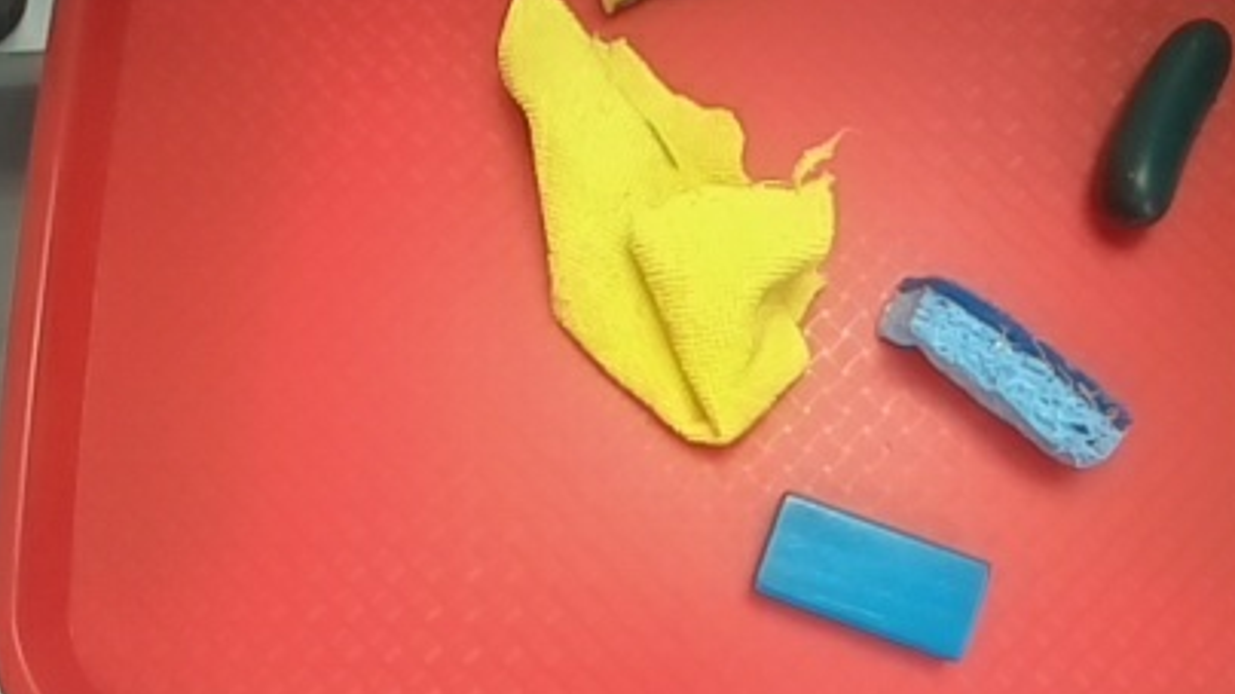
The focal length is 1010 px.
Prompt: What is the longest dimension of the blue block at 866,576?
Response: 6.0 centimeters

Prompt: How broad is the plastic pickle at 1163,120?
Response: 2.5 centimeters

Prompt: Between the yellow cloth at 658,249 and the blue block at 866,576, how far is it?
Response: 10.4 centimeters

Prompt: Need depth of the yellow cloth at 658,249 from the camera.
Response: 26.5 centimeters

Prompt: Estimate the physical length of the blue sponge at 1004,374 from the picture.
Response: 7.3 centimeters

Prompt: Let's figure out how wide the blue sponge at 1004,374 is.
Response: 2.3 centimeters

